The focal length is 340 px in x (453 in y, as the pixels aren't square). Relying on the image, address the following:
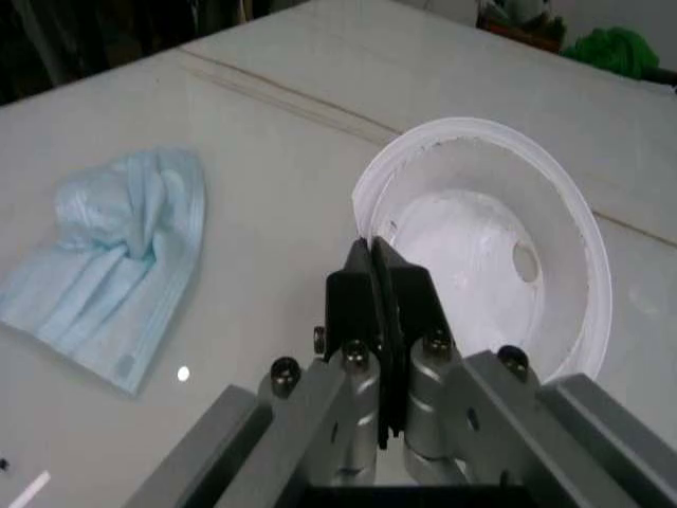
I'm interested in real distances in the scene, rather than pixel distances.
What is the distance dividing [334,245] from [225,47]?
295mm

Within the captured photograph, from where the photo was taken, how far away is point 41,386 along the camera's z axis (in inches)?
6.03

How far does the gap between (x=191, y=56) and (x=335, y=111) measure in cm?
18.6

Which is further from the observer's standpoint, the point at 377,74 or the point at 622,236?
the point at 377,74

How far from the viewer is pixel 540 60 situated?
48.7 cm

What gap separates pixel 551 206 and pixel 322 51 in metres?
0.338

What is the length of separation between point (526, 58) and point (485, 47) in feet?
0.190

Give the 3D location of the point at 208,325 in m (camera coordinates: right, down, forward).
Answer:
(-0.068, 0.028, 0.180)

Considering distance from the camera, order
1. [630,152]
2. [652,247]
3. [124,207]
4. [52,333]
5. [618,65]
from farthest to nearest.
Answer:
[618,65] → [630,152] → [652,247] → [124,207] → [52,333]

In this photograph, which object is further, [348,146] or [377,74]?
[377,74]

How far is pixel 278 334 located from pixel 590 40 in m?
1.931

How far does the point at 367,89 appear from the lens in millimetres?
374

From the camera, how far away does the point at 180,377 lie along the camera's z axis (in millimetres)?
162

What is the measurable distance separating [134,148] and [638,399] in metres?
0.351

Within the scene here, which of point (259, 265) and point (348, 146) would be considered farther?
point (348, 146)

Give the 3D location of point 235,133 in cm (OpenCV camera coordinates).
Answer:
(-8.8, -7.9, 29.5)

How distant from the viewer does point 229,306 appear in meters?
0.188

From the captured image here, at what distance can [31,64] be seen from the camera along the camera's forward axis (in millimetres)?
1679

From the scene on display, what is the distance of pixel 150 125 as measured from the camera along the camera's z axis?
0.956 feet

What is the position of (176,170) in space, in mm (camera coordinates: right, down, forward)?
(-114, -45, 240)

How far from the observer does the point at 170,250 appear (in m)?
0.192

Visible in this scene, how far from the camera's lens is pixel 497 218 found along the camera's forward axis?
0.589ft

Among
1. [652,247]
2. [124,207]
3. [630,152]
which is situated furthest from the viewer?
[630,152]
